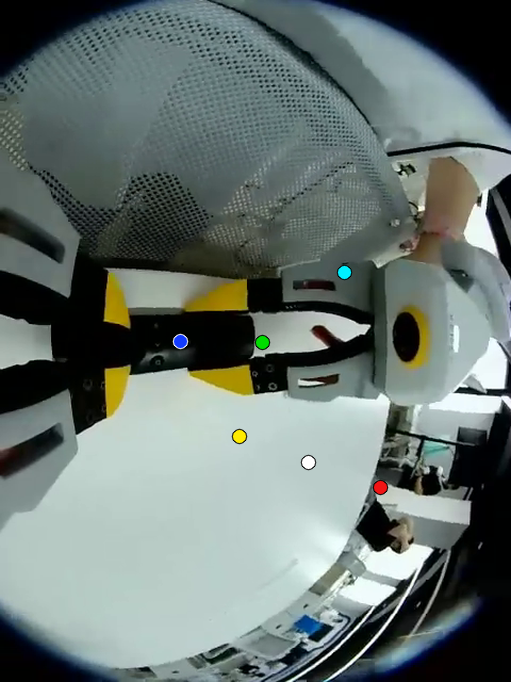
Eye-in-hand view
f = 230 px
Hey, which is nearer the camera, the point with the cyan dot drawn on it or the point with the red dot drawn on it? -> The point with the cyan dot drawn on it
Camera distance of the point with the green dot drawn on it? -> Approx. 21.9 cm
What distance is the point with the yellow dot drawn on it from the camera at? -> Approx. 20.4 cm
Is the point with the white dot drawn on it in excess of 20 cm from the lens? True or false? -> True
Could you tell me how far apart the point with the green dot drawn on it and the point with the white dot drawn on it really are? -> Approx. 20.8 cm
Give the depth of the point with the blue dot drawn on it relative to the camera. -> Approx. 15.7 cm
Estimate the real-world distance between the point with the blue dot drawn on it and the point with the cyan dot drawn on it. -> Approx. 12.4 cm
